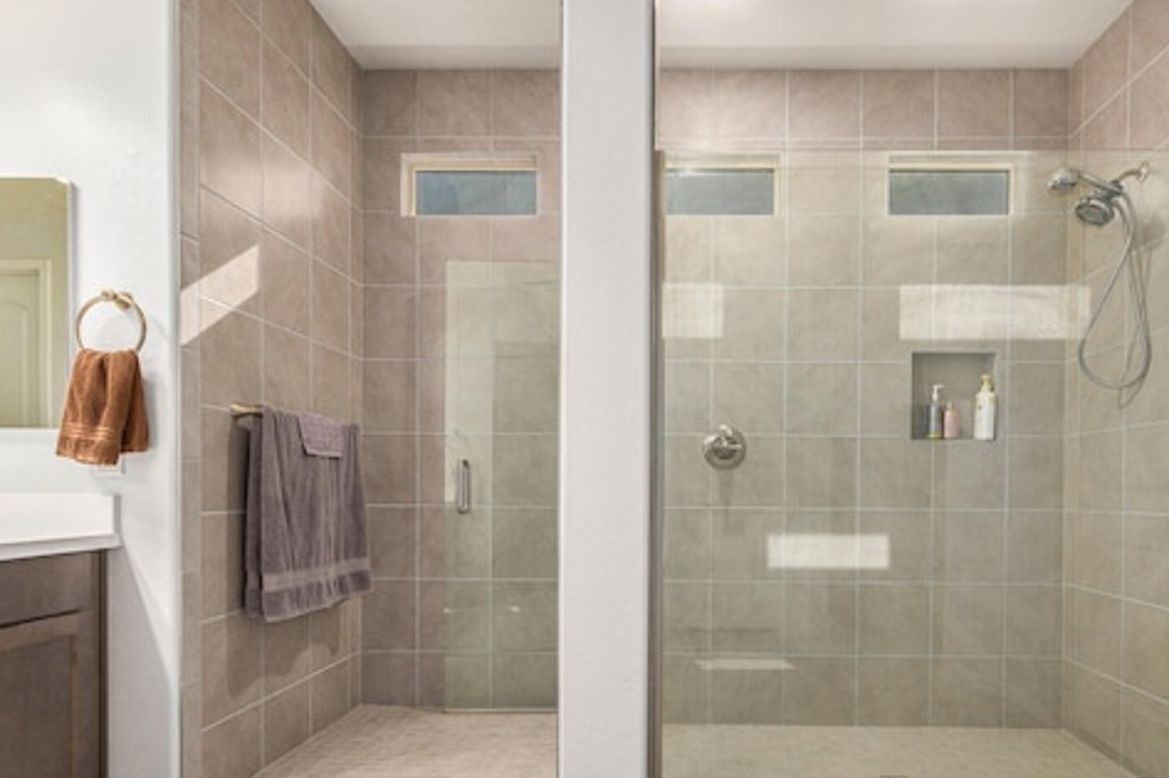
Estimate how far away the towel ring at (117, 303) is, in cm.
215.2
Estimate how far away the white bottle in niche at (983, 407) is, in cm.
223.8
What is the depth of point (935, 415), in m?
2.23
